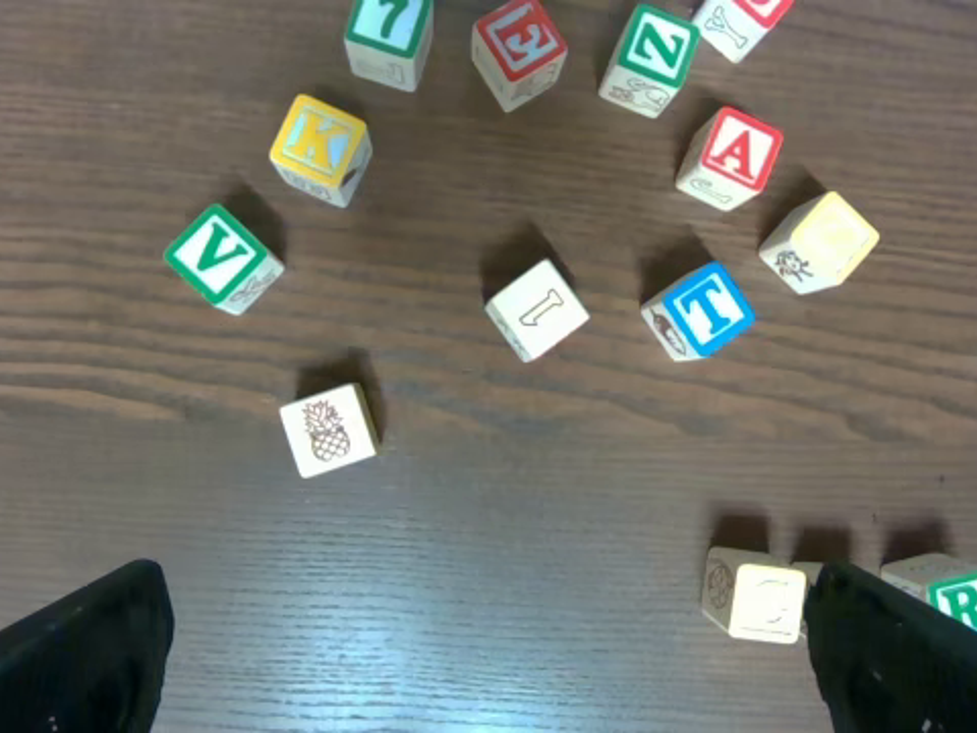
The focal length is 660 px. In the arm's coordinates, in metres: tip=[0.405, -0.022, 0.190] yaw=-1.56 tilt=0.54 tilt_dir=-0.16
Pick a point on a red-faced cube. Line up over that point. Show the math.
Red-faced cube: at (725, 172)
Going straight down, the gripper lands at: (436, 476)
Gap right in the image ≈ 0.118 m
Gap up in the image ≈ 0.129 m
Image right, in the arm's axes = (cos(yaw), sin(yaw)) = (cos(-1.56), sin(-1.56)) = (0.011, -1.000)
Image up, in the arm's axes = (-sin(yaw), cos(yaw)) = (1.000, 0.011)
Move = gap right × image right + gap up × image up = 0.118 × (0.011, -1.000) + 0.129 × (1.000, 0.011) = (0.130, -0.117) m
Goal = tip + move = (0.405, -0.022) + (0.130, -0.117) = (0.535, -0.139) m
Distance to move = √(0.130² + (-0.117)²) = 0.175 m
Lined up to begin with (within 0.02 m)? 0.175 ≥ 0.02, so no
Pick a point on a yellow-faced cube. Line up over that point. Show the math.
Yellow-faced cube: at (322, 151)
Going straight down, the gripper lands at: (436, 476)
Gap right in the image ≈ -0.048 m
Gap up in the image ≈ 0.131 m
Image right, in the arm's axes = (cos(yaw), sin(yaw)) = (cos(-1.56), sin(-1.56)) = (0.011, -1.000)
Image up, in the arm's axes = (-sin(yaw), cos(yaw)) = (1.000, 0.011)
Move = gap right × image right + gap up × image up = -0.048 × (0.011, -1.000) + 0.131 × (1.000, 0.011) = (0.130, 0.049) m
Goal = tip + move = (0.405, -0.022) + (0.130, 0.049) = (0.535, 0.027) m
Distance to move = √(0.130² + 0.049²) = 0.139 m
Lined up to begin with (within 0.02 m)? 0.139 ≥ 0.02, so no
